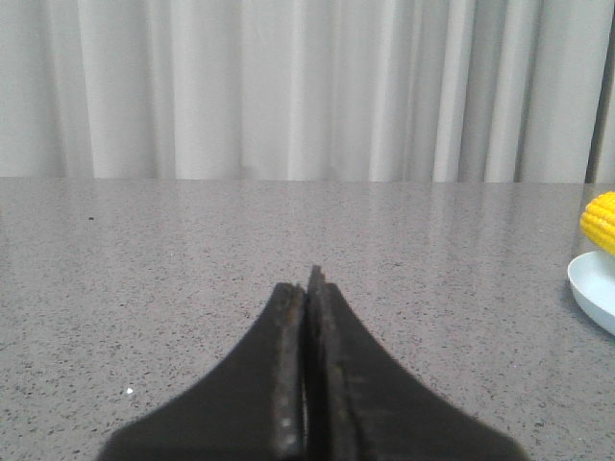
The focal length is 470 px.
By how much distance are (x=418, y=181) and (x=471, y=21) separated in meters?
0.251

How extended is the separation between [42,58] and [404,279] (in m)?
0.638

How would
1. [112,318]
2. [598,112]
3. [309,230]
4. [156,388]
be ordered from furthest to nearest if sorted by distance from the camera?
[598,112]
[309,230]
[112,318]
[156,388]

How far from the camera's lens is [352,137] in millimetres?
759

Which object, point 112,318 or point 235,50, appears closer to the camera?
point 112,318

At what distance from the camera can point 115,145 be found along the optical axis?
73.9 cm

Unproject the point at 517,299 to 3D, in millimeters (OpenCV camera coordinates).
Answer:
(163, 70, 370)

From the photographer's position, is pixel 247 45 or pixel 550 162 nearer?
pixel 247 45

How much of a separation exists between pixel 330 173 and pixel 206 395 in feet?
2.325

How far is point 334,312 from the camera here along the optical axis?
0.332 ft

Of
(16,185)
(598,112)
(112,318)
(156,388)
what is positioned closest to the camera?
(156,388)

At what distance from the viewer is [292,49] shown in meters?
0.698

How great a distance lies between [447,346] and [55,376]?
0.237 metres

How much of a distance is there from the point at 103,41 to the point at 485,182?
2.031 ft

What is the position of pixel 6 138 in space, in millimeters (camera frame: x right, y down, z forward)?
(-463, -108, 728)

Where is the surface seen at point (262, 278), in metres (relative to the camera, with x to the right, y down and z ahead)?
(-0.039, 0.059, 0.401)

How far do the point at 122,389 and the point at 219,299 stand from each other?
0.112 m

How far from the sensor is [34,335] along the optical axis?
313mm

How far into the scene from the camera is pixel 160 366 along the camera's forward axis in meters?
0.282

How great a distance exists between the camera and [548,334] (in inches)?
12.65

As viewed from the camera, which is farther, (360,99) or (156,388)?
(360,99)

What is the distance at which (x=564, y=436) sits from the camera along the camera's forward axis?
23.2cm

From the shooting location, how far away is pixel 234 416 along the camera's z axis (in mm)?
62
